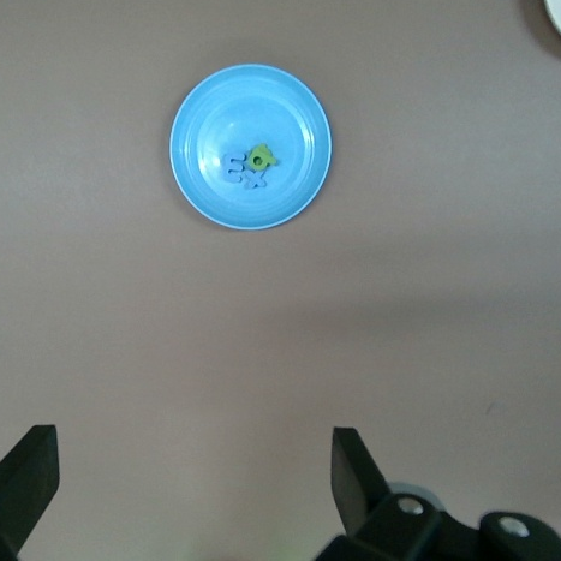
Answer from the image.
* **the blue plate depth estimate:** 23.3 inches
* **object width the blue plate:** 7.8 inches
